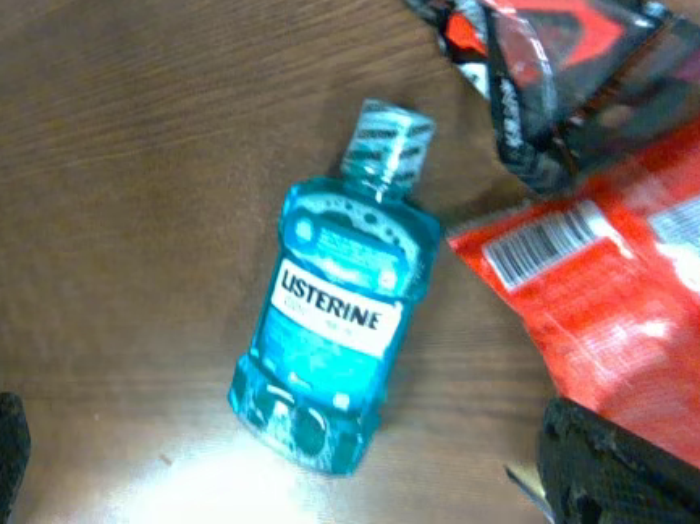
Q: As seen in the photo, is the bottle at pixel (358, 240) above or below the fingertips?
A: above
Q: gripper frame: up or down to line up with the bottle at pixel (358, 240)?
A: down
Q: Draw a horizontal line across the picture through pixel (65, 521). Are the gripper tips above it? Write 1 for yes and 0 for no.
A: 1
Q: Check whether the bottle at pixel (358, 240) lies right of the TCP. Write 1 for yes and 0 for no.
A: 1
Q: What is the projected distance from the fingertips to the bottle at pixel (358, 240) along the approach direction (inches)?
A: about 5.0 in
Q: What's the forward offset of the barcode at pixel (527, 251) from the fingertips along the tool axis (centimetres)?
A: about 10.7 cm
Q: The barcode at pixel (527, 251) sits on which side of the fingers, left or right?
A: right
